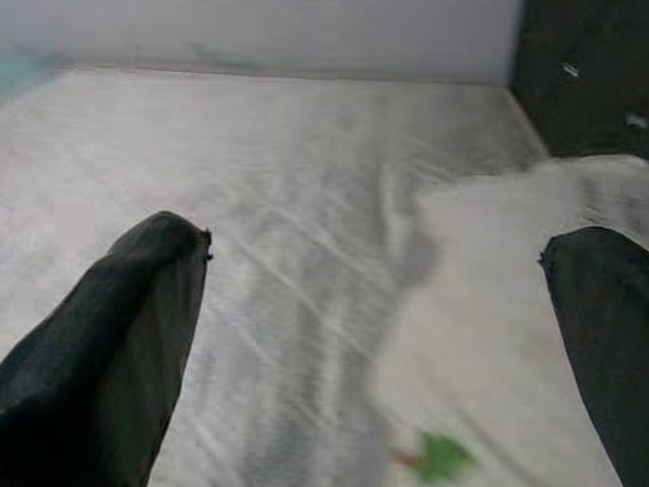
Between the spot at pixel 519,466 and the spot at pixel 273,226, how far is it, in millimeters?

539 millimeters

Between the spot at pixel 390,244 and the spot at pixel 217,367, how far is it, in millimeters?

314 millimeters

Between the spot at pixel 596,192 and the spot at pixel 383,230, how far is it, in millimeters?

314 millimeters

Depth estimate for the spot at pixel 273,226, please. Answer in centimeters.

79.3 centimeters

